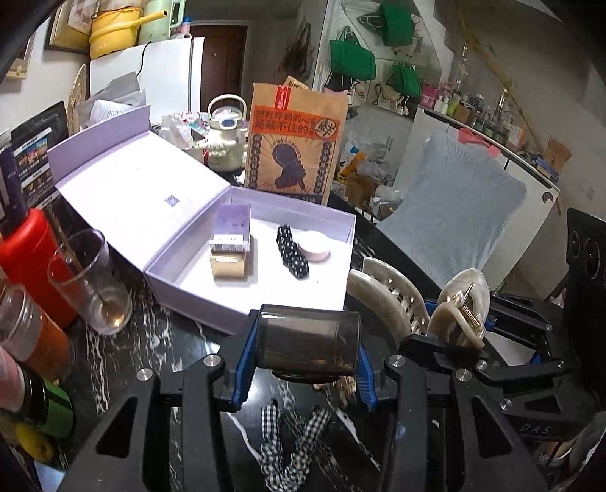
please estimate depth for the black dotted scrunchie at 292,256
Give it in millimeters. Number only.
324
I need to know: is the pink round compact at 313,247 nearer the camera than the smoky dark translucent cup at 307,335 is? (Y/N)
N
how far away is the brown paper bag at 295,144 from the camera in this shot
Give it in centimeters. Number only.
34.5
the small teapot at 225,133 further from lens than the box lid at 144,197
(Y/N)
Y
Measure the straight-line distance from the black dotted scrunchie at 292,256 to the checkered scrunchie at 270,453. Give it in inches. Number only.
9.7
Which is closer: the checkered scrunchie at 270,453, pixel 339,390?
checkered scrunchie at 270,453
